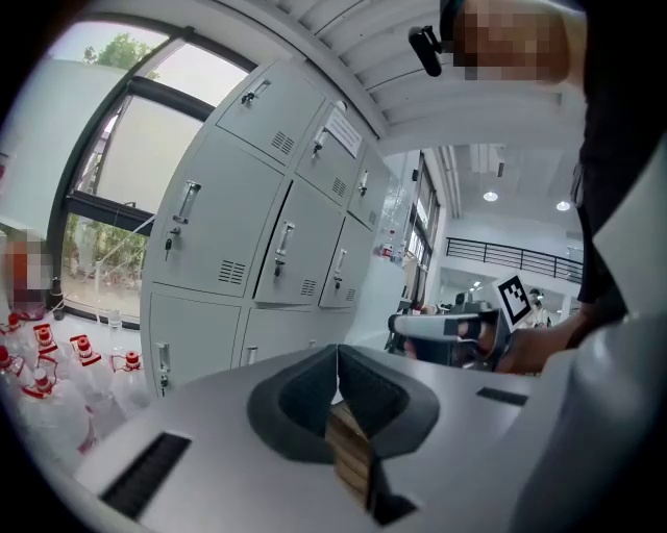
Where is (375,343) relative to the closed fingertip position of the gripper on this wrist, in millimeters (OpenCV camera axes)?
(280, 477, 914)

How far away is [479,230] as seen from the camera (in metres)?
4.555

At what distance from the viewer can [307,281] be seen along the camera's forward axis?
1.979 feet

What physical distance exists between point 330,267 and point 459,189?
20.413 ft

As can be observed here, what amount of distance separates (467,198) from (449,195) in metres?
0.754

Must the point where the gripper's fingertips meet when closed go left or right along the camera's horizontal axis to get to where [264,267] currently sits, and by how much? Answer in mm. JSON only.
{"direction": "left", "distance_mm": 225}

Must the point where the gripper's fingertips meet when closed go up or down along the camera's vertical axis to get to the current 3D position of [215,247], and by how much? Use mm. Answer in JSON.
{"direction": "up", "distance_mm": 109}

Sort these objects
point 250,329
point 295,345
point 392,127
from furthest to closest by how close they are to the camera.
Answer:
point 392,127 > point 295,345 > point 250,329

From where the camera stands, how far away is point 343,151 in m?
0.612

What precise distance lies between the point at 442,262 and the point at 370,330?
5708 mm

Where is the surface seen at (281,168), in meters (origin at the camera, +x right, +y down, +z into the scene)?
(-0.172, -0.326, 0.449)

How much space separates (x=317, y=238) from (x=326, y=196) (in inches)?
7.07

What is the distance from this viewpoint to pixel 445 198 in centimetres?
456.3

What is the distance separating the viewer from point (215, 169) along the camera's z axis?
31.7 centimetres

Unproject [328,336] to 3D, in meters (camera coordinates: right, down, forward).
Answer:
(-0.030, 0.356, 0.769)

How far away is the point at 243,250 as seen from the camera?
0.422 metres

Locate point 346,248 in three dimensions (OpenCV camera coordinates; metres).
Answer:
(0.055, -0.091, 0.724)

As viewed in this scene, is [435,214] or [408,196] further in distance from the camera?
[435,214]

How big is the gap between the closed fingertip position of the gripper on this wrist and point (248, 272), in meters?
0.432

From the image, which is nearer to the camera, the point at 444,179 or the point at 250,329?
the point at 250,329

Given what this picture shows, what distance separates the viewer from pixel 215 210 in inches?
13.60

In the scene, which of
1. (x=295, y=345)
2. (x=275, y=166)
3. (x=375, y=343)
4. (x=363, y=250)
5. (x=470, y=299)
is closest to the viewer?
(x=470, y=299)

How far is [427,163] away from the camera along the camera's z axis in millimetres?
3694

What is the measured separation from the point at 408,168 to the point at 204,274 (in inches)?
110.71

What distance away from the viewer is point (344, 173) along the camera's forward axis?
2.103 ft

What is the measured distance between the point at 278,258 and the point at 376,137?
1.920 metres

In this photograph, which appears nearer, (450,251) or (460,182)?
(460,182)
